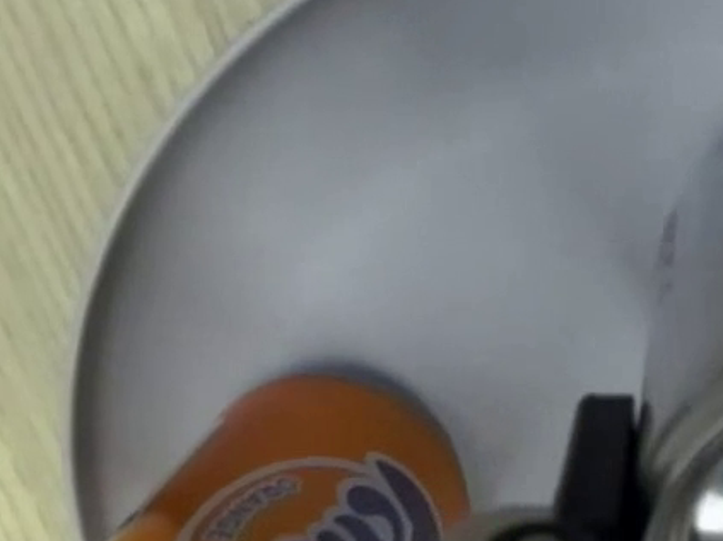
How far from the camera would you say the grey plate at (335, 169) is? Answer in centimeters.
Its depth is about 23.9 centimeters.
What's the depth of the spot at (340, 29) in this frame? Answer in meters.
0.226 meters, roughly.
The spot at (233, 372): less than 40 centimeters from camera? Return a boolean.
True
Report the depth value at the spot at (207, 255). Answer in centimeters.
That's 24.9 centimeters.
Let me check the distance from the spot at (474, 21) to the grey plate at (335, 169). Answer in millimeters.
Just about 39 millimeters.
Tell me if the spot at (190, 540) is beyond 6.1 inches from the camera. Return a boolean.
True
